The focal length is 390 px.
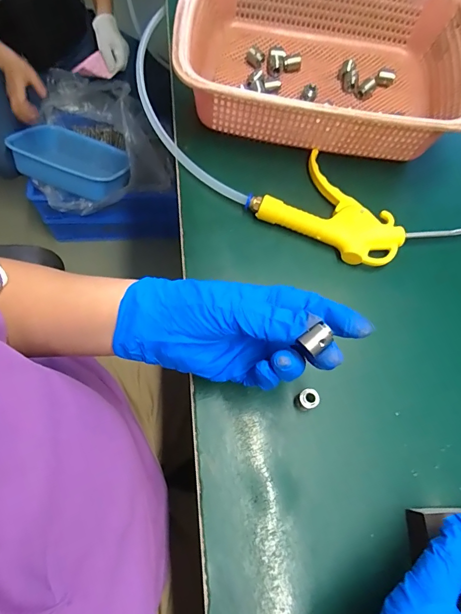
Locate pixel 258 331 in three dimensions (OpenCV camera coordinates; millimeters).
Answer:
(17, 16, 241)

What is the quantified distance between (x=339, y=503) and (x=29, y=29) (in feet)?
4.602

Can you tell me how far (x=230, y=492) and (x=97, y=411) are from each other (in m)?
0.117

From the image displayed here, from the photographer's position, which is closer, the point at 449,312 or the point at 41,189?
the point at 449,312

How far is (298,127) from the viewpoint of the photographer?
386mm

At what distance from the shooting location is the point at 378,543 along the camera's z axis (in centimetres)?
28.2

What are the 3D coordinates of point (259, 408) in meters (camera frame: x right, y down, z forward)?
(0.023, 0.083, 0.313)

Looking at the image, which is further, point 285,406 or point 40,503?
point 285,406

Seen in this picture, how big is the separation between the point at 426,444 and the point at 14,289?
1.142ft

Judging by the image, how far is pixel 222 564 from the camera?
0.875 ft

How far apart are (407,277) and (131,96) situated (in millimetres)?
902

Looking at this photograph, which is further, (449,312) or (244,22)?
(244,22)

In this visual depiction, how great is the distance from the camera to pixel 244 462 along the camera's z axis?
0.296m

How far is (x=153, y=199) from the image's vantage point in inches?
44.18

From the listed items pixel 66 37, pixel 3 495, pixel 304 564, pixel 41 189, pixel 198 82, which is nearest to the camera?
pixel 3 495

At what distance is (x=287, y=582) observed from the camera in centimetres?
26.7

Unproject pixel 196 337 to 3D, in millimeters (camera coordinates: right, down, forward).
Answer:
(-23, 21, 259)

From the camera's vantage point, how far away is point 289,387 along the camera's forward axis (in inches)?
12.76

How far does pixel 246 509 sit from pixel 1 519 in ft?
0.563

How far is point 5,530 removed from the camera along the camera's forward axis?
170 mm

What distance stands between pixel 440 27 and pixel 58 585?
1.976ft

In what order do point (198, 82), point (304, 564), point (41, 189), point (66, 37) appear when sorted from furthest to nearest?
point (66, 37) → point (41, 189) → point (198, 82) → point (304, 564)

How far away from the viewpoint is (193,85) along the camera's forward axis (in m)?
0.350
